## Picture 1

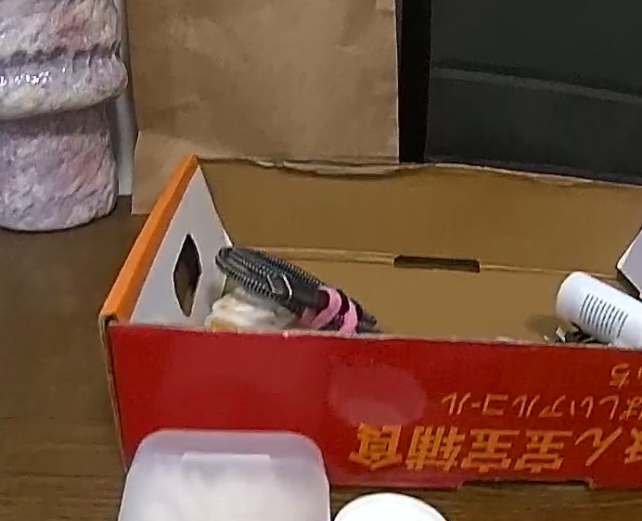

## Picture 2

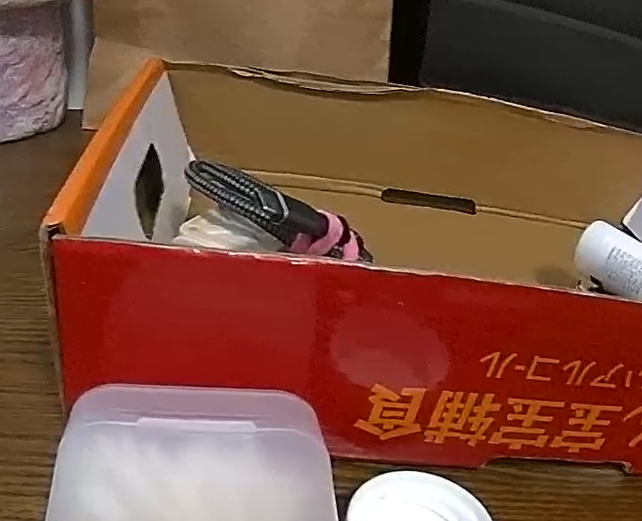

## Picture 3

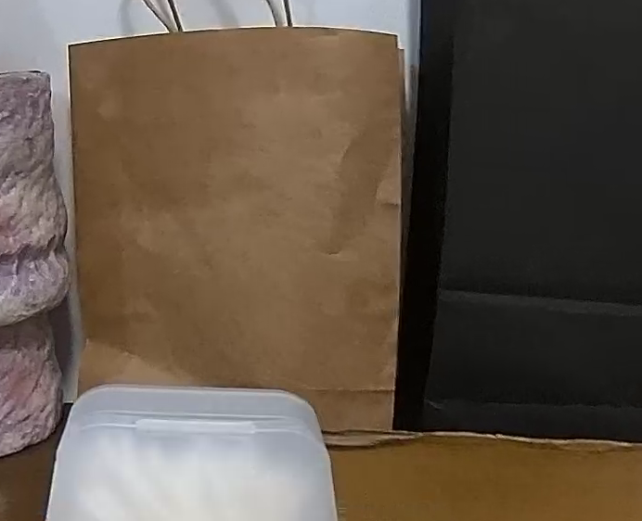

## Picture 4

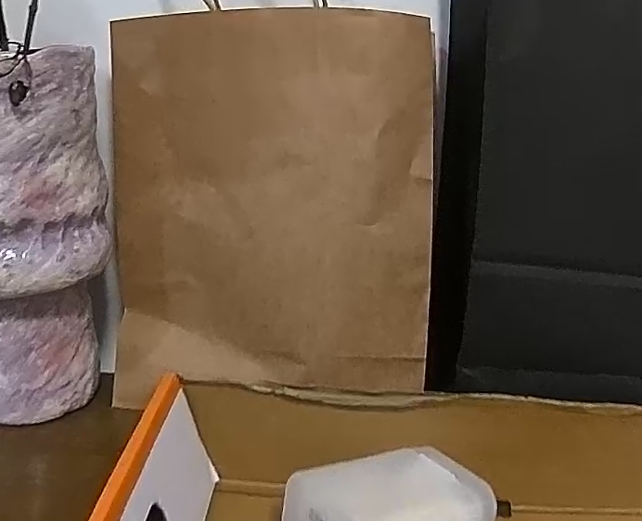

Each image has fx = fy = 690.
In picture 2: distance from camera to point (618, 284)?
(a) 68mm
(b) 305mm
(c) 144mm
b
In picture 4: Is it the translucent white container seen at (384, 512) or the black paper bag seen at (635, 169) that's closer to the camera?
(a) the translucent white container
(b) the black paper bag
a
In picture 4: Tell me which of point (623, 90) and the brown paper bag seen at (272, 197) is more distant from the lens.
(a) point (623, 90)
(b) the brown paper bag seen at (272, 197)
b
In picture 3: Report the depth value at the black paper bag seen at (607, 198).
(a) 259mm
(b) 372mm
b
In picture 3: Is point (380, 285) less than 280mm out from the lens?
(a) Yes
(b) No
b
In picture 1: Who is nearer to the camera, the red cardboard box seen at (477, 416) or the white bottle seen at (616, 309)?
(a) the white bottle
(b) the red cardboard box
b
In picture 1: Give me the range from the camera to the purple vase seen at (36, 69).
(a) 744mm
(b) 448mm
b
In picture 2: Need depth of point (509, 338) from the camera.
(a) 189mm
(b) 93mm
a
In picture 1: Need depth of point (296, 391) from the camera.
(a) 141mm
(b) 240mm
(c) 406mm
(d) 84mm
b
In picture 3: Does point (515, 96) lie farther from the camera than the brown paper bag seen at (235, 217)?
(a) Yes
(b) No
b
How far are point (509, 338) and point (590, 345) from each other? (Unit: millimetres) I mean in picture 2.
27mm
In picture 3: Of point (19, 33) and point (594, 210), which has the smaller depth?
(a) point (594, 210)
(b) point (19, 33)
a
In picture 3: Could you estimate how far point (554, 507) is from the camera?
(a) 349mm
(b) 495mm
a
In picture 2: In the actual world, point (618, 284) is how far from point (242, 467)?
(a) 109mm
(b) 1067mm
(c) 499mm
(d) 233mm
d
